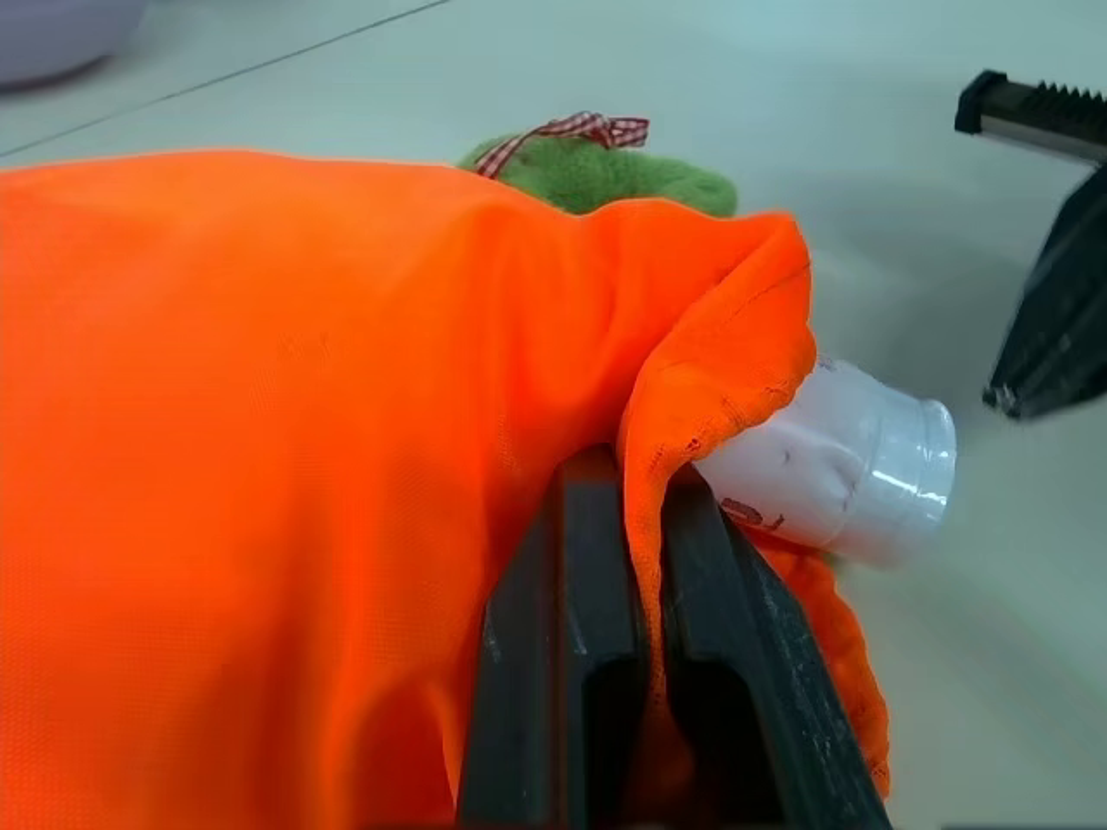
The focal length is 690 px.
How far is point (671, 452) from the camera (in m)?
0.073
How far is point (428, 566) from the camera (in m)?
0.078
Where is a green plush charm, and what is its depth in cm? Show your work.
Pixel: (575, 163)
Edge pixels: (462, 160), (697, 166)
Apparent span = √((697 - 462)² + (166 - 160)²) = 235 px
Actual span ≈ 6.6 cm
Depth = focal length · actual span / apparent span = 690 · 6.6 / 235 = 19.4 cm
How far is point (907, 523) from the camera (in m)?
0.110
